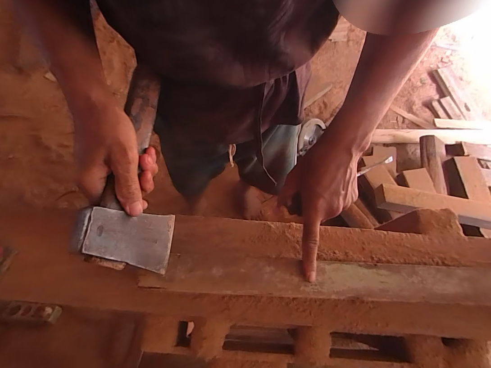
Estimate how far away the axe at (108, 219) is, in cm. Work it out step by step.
Endpoints: (146, 68), (112, 268)
True size ≈ 25.2 cm
Size in the image = √((146 - 112)² + (268 - 68)²) = 203 px
Focal length ≈ 250 px
Depth = focal length · true size / size in the image = 250 · 25.2 / 203 = 31.0 cm
